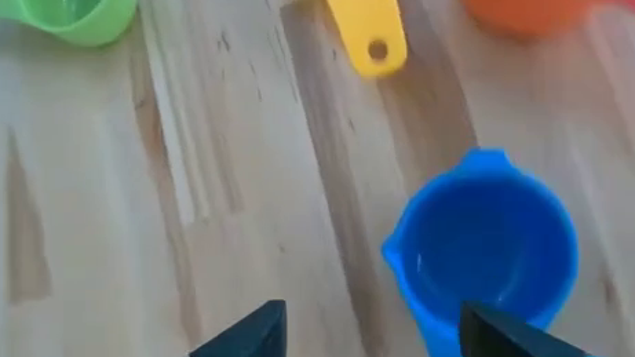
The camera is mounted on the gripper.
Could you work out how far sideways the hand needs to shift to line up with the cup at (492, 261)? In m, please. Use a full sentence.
The TCP must translate sideways to align with the cup at (492, 261), by 0.069 m right.

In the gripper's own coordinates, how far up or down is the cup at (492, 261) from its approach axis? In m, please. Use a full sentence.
The TCP, moving up or down in the gripper's frame to center on the cup at (492, 261), needs to go 0.035 m down.

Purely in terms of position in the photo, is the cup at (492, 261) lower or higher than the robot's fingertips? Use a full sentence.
The cup at (492, 261) is higher in the photo.

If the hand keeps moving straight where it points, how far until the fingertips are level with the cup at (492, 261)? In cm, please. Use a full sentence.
To be level with the cup at (492, 261), the gripper must still advance 11.7 cm.

